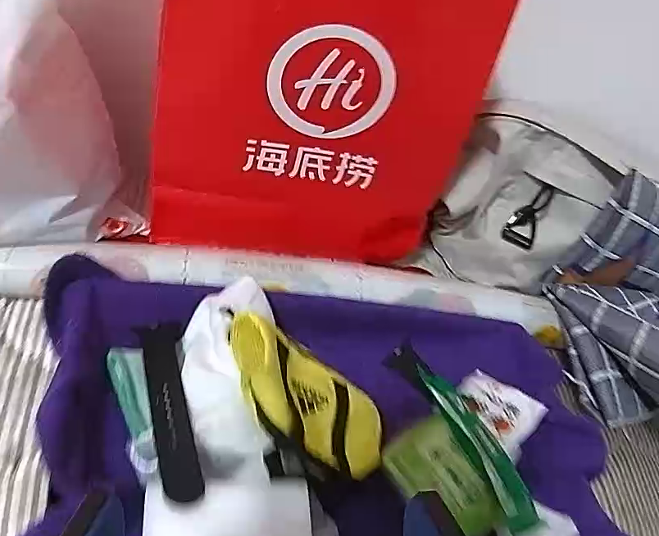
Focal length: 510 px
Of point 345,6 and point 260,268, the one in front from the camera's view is point 345,6.
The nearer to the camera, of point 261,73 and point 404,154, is point 261,73.
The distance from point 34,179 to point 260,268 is 16 centimetres.
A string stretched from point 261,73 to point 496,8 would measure 17 centimetres.
